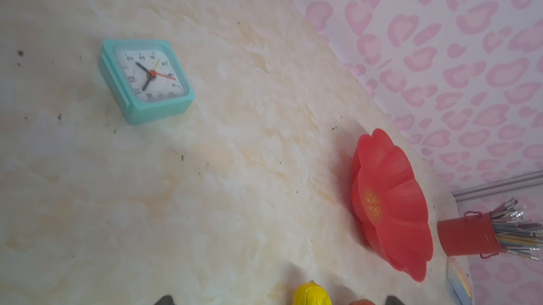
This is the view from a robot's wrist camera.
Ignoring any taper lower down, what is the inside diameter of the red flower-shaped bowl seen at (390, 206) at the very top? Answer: Approximately 23.0 centimetres.
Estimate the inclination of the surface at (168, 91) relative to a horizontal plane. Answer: Approximately 2°.
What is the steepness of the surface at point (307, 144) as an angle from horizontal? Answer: Approximately 0°.
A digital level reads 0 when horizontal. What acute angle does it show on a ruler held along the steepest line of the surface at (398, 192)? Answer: Approximately 45°.
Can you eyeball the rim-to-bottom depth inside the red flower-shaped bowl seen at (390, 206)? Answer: Approximately 4.8 centimetres.
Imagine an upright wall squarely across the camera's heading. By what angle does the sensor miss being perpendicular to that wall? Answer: Approximately 46°.
